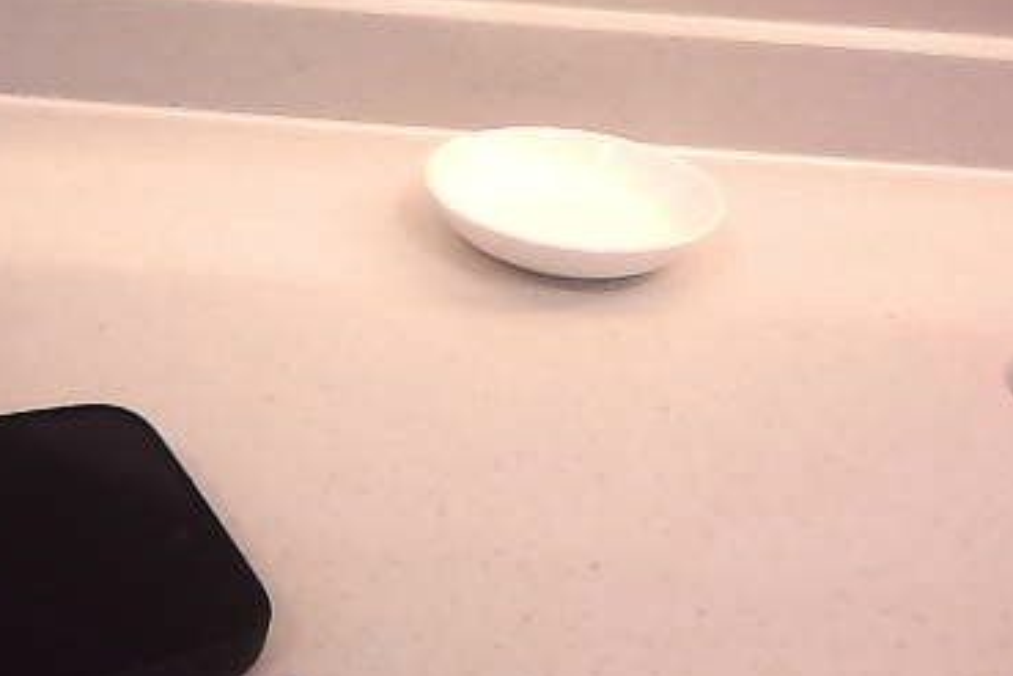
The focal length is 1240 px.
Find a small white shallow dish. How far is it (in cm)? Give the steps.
Location: (572, 199)
Endpoints: (423, 180), (715, 229)
Size in the image = sqrt((715 - 423)^2 + (229 - 180)^2) = 296 px
Physical size: about 9.7 cm
Distance = focal length * physical size / size in the image = 1240 * 9.7 / 296 = 40.6 cm
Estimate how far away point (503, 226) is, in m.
0.396
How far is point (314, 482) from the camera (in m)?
0.301
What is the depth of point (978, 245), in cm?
45.7
